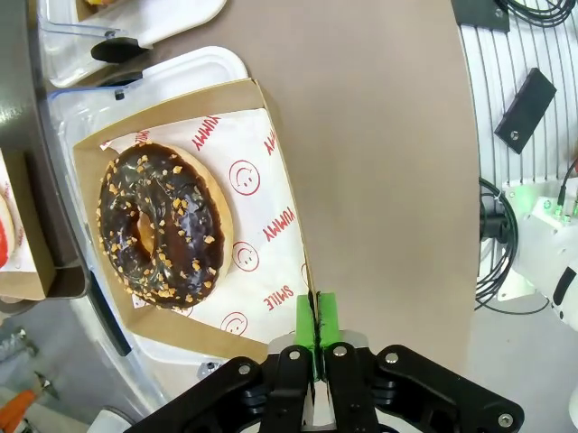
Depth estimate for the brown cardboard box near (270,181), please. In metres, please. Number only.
0.152
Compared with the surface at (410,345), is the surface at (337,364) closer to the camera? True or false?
true
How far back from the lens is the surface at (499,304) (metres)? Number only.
0.553
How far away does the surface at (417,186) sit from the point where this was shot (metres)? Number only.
0.376
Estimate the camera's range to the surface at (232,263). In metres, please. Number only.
0.173
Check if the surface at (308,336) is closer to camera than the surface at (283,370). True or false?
false
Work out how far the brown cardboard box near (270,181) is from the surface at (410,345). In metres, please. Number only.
0.428
